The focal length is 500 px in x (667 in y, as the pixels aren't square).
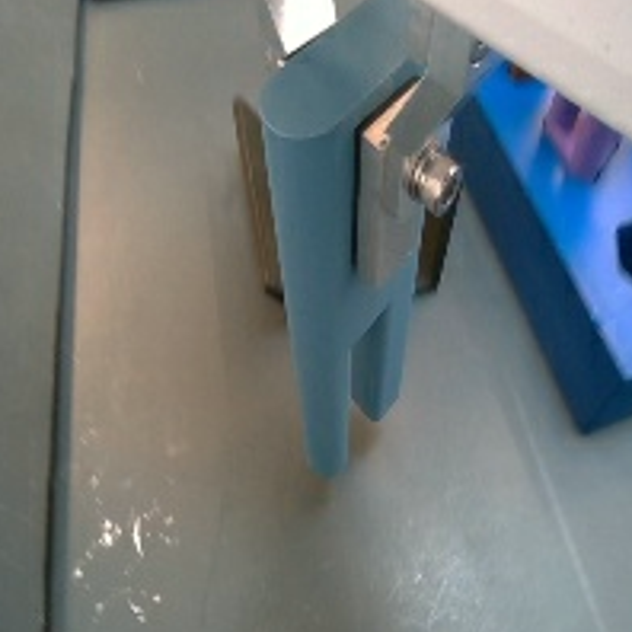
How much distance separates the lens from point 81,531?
250 mm

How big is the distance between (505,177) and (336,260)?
0.19 m

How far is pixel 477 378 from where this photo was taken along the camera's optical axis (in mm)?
281

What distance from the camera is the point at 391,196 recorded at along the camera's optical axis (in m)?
0.12

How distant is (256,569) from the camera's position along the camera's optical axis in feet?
0.79

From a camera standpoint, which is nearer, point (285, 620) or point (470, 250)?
point (285, 620)

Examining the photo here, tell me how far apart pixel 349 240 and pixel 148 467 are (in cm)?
17.5

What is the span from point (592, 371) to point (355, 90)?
192 millimetres

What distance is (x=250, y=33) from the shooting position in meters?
0.42

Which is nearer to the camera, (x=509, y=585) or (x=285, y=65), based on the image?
(x=285, y=65)

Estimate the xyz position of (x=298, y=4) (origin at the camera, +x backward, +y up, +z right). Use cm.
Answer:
(-13.0, 6.1, -0.5)

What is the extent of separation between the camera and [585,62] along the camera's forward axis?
6.5 centimetres

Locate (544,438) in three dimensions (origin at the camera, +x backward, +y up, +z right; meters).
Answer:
(-0.265, -0.050, 0.123)

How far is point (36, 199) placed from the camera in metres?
0.32

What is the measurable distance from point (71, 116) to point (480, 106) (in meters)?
0.30

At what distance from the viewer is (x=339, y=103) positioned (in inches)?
4.57

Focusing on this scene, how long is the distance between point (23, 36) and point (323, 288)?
0.34m

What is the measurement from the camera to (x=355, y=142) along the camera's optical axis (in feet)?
0.39

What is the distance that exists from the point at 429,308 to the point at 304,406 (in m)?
0.13

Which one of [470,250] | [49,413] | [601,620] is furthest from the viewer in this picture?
[470,250]

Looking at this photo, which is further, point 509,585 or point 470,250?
point 470,250

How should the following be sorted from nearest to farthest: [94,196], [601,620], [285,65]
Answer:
[285,65]
[601,620]
[94,196]

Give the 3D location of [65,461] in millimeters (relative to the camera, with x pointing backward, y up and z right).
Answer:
(-266, -58, -133)
